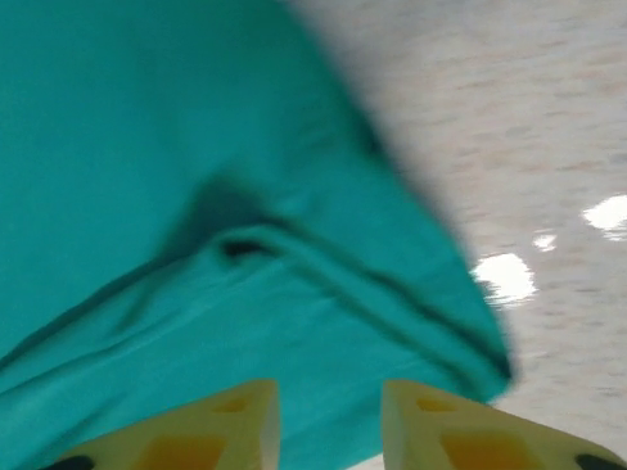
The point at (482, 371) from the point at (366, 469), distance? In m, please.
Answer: 0.067 m
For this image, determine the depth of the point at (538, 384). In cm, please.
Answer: 18.7 cm
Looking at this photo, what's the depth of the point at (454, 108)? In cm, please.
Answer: 15.6 cm
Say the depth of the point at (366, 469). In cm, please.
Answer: 21.0 cm
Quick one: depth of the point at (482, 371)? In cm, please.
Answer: 18.3 cm
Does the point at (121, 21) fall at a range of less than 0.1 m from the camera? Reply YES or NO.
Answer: NO
